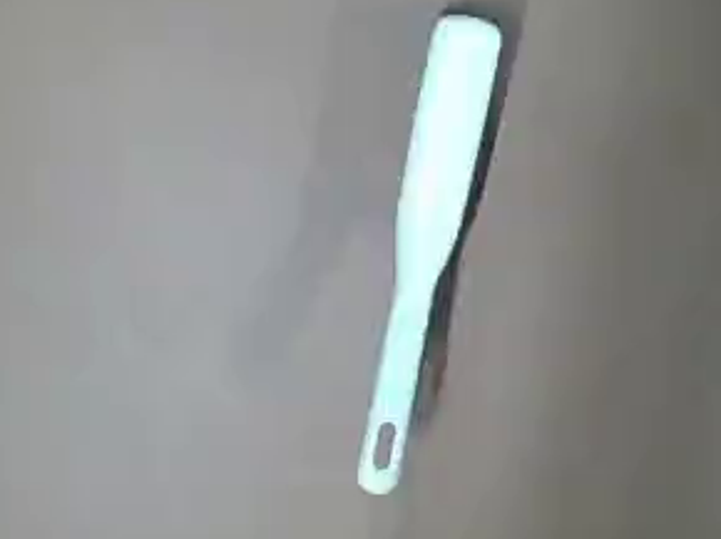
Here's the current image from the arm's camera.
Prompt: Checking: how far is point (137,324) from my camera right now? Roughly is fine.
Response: The depth is 0.64 metres.

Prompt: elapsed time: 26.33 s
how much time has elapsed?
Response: 26.33 s have elapsed.

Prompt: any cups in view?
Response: No, no cups.

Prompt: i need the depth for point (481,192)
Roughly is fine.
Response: Somewhere near 0.60 metres.

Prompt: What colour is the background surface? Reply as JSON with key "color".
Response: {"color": "grey"}

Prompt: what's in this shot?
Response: A single long, pale mint-white tool with a wide flat end and a narrower handle with a slot in it, lying on a plain grey surface.

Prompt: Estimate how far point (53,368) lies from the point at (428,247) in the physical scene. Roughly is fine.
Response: Straight line: 0.27 metres.

